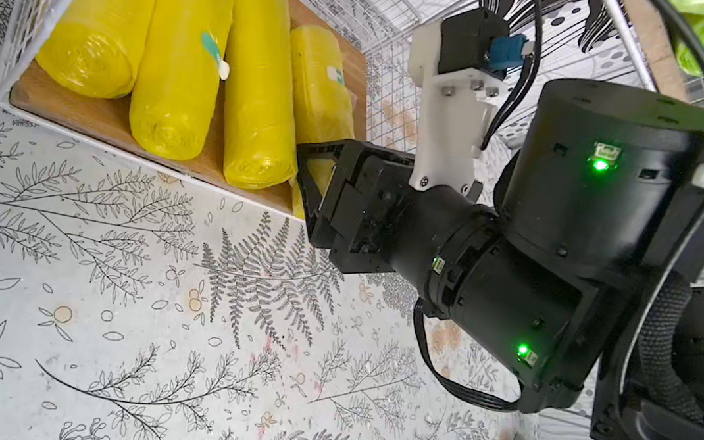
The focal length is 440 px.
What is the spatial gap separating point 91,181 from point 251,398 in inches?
6.53

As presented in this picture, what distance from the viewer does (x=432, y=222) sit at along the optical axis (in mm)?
240

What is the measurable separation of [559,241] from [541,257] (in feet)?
0.034

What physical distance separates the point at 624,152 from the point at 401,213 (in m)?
0.116

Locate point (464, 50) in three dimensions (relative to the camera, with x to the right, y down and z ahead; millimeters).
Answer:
(58, -83, 245)

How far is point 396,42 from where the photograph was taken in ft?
1.884

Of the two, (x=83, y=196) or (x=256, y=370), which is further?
(x=256, y=370)

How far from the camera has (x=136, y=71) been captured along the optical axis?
221 millimetres

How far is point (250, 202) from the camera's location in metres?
0.328

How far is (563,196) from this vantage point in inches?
6.86

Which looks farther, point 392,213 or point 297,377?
point 297,377

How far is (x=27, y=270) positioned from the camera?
0.668ft

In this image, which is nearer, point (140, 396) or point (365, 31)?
point (140, 396)

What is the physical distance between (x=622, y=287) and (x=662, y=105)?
6.4 cm

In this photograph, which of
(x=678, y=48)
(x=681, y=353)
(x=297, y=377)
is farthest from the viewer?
(x=297, y=377)

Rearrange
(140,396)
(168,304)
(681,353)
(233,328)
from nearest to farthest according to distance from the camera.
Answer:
(681,353), (140,396), (168,304), (233,328)

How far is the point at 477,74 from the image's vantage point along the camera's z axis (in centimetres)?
24.7

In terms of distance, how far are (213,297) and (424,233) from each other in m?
0.144

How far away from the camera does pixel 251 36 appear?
29.4 cm

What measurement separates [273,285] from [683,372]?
238 millimetres

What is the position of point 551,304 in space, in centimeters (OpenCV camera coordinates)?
(8.3, 3.4, 19.7)

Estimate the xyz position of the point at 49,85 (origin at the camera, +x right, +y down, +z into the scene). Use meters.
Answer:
(-0.158, -0.066, 0.219)

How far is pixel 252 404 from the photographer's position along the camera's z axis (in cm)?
29.5
